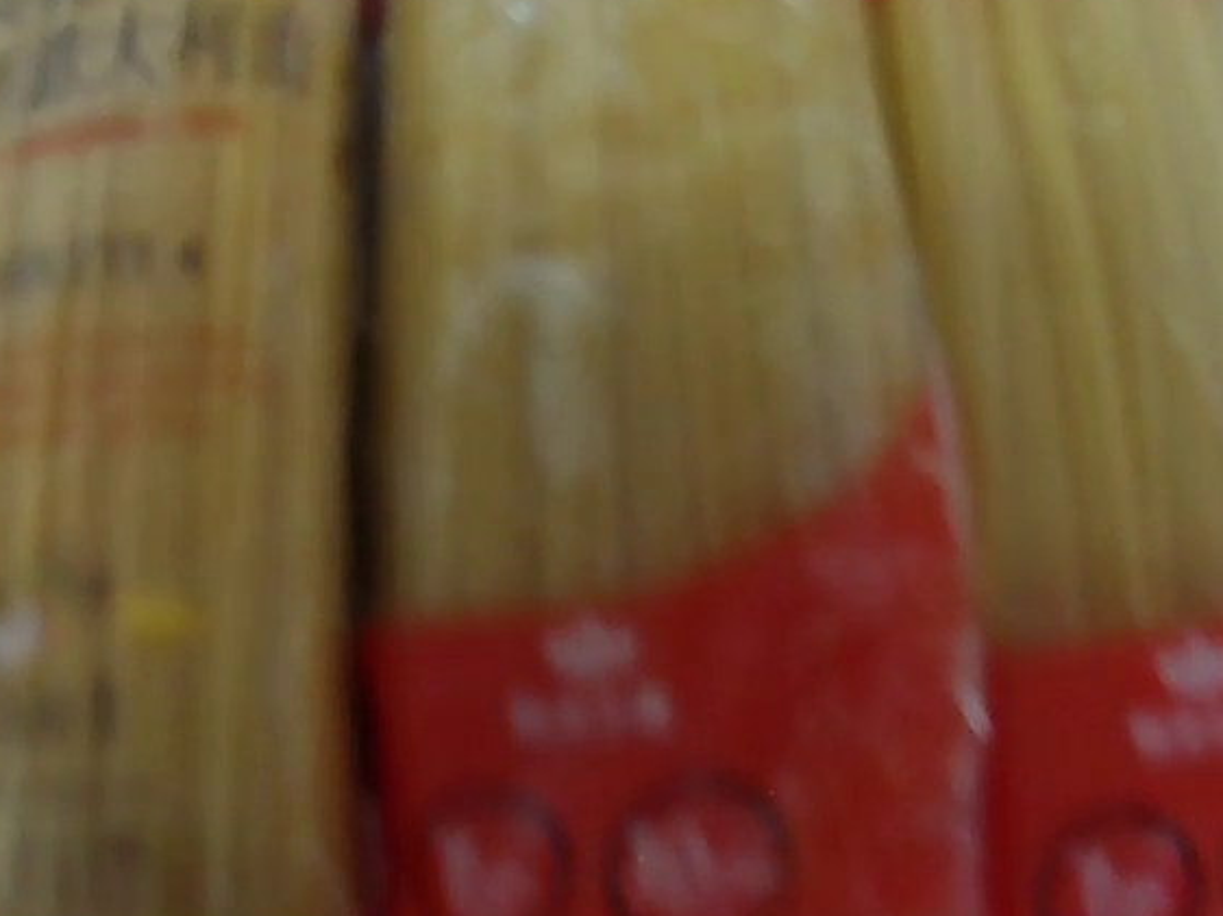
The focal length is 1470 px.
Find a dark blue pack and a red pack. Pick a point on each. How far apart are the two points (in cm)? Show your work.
Dark blue pack: at (131, 381), depth: about 17.8 cm
Red pack: at (651, 381), depth: about 17.2 cm
Difference across the image: about 6.3 cm
Depth difference = 17.8 - 17.2 = 0.6 cm
Straight-line distance = sqrt(difference across the image^2 + depth difference^2) = sqrt(6.3^2 + 0.6^2) = 6.3 cm
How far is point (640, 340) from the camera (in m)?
0.174
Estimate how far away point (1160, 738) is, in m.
0.156
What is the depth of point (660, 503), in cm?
16.8
